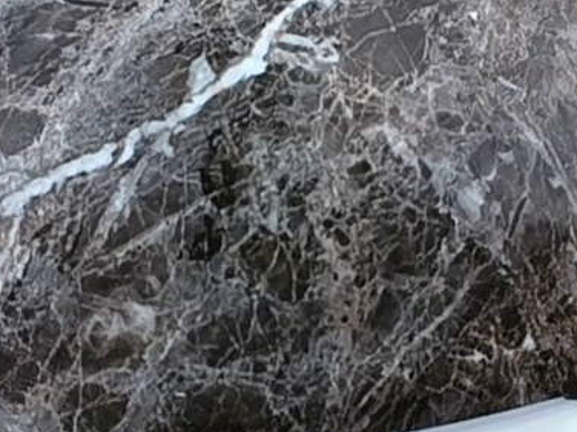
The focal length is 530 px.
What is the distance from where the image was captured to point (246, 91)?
16.1 centimetres

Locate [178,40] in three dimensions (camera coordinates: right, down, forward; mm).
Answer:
(-36, -56, 161)

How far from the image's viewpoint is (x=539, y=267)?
6.57 inches

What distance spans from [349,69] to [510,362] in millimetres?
110

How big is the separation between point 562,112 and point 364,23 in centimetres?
8.6

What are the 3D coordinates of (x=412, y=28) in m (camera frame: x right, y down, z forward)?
(0.044, -0.069, 0.180)

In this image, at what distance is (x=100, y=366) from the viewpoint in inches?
5.26

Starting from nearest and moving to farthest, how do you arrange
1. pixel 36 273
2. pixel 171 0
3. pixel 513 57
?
pixel 36 273 < pixel 171 0 < pixel 513 57

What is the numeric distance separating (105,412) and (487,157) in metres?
0.146

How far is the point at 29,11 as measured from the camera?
6.04 inches

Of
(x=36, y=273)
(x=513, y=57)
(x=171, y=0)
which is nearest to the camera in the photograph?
(x=36, y=273)

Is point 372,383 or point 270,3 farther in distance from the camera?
point 270,3

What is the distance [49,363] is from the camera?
13.1 cm

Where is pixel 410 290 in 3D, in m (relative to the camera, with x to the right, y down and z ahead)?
(0.037, 0.023, 0.156)

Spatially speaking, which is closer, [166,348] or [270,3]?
[166,348]

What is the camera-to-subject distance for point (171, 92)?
0.156 metres

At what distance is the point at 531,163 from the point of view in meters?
0.176

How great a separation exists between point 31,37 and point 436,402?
17.2 centimetres

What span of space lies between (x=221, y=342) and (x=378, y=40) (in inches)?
4.47

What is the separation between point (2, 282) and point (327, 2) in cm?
14.0

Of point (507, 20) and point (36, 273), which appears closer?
point (36, 273)

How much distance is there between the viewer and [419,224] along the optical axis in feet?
0.530

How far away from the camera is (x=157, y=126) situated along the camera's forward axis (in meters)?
0.153
